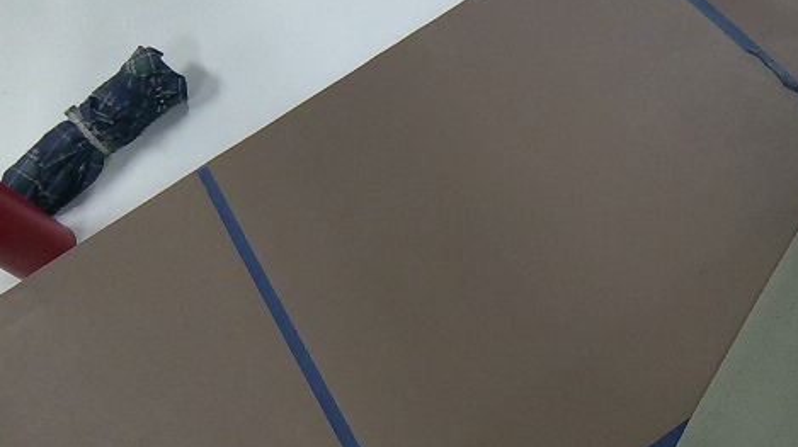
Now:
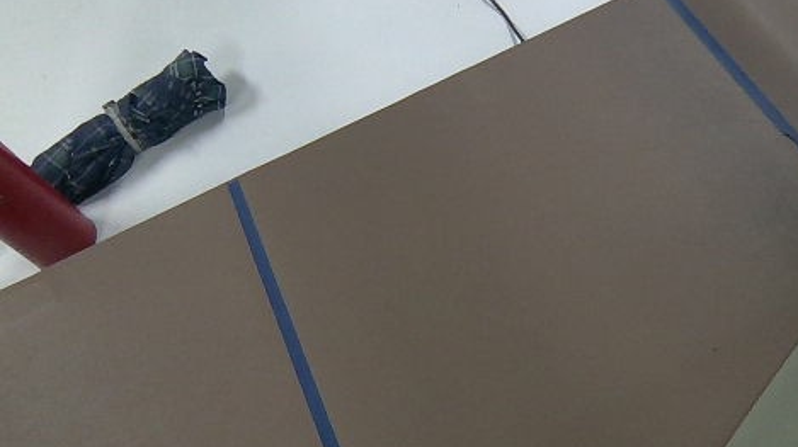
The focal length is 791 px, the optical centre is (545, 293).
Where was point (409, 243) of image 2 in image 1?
[385, 206]
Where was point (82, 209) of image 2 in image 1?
[58, 218]
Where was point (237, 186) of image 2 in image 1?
[207, 172]
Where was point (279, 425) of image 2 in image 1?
[279, 399]
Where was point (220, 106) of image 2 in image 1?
[182, 98]
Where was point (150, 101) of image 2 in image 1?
[111, 101]
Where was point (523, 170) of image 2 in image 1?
[491, 119]
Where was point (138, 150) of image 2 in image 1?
[106, 152]
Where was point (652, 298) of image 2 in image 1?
[633, 228]
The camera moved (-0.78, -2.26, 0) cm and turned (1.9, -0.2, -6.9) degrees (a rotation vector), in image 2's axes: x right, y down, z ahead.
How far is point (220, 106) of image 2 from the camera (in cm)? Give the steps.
Same point in image 1: (182, 98)
Lens distortion: small
Without the rotation = (182, 98) rotated by (-1.9, 0.2, 6.9) degrees = (213, 84)
Disparity in y = 84 - 106 = -22 px
Pixels from centre = 84 - 293 = -209 px
Depth = (focal length · move down - pixels from centre · move ahead) / disparity = (791 · (-2.26) - (-209) · 0) / (-22) = (-1787.66 - 0) / (-22) = -1787.66 / (-22) = 81.3 cm
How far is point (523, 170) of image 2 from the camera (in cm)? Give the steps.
Same point in image 1: (491, 119)
Lens distortion: small
Without the rotation = (491, 119) rotated by (-1.9, 0.2, 6.9) degrees = (514, 141)
Disparity in y = 141 - 170 = -29 px
Pixels from centre = 141 - 293 = -152 px
Depth = (focal length · move down - pixels from centre · move ahead) / disparity = (791 · (-2.26) - (-152) · 0) / (-29) = (-1787.66 - 0) / (-29) = -1787.66 / (-29) = 61.6 cm
